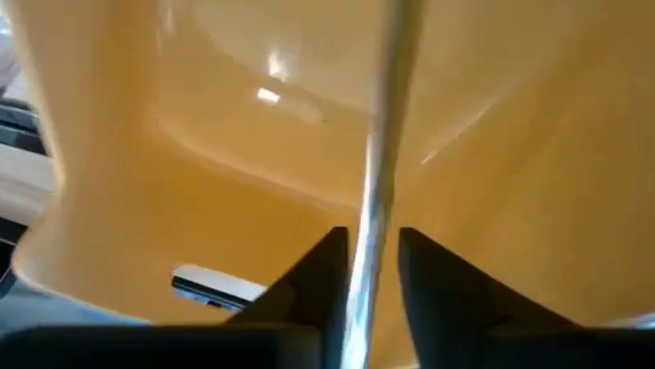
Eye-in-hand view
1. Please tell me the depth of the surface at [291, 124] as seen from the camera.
Estimated at 16.6 centimeters.
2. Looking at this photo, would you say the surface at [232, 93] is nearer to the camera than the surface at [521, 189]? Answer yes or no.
No.
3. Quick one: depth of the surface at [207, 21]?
It's roughly 13.6 centimeters from the lens.
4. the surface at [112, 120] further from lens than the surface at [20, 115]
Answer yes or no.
No.
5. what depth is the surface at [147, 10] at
Its depth is about 13.3 centimeters.
